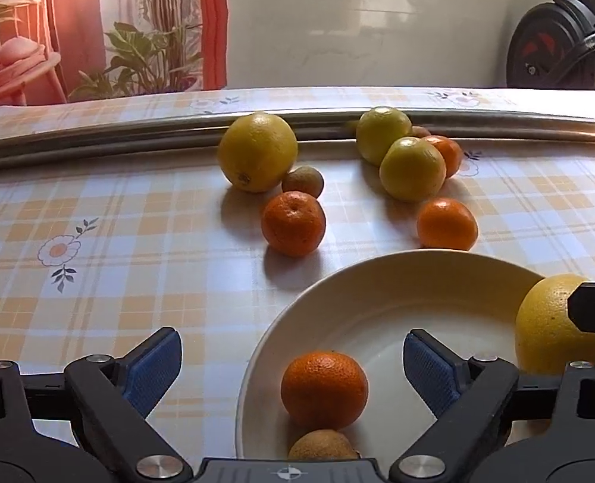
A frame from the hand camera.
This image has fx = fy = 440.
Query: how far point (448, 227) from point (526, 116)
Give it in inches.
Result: 8.8 in.
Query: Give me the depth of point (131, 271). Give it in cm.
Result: 26.0 cm.
